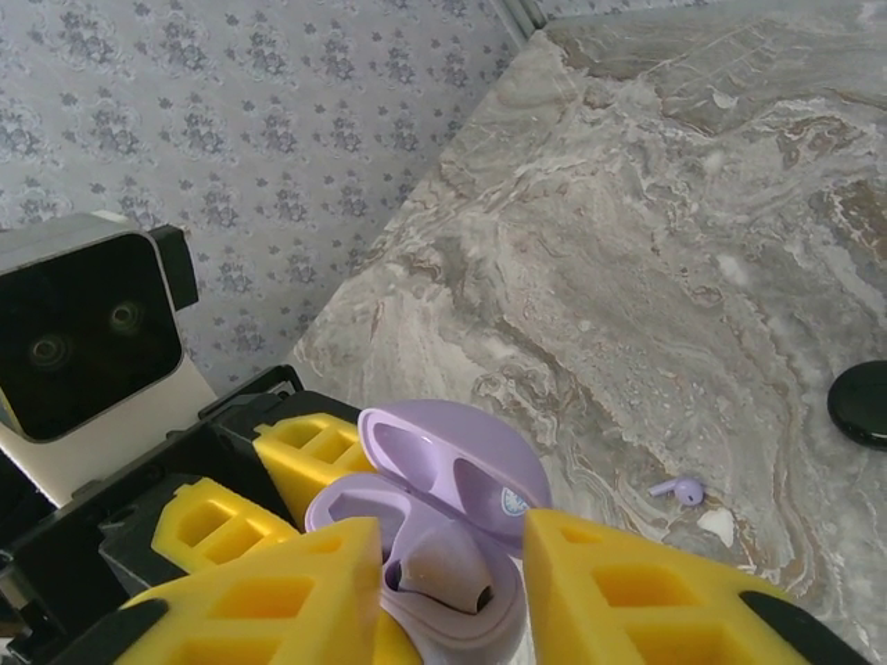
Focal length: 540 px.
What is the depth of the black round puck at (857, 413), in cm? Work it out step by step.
True size ≈ 4.3 cm
Opposite edges: (857, 365), (857, 442)
Size in the image = 442 - 365 = 77 px
Depth = focal length · true size / size in the image = 540 · 4.3 / 77 = 30.2 cm
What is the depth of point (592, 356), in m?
0.42
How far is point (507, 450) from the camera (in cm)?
10.3
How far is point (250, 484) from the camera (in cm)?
15.3
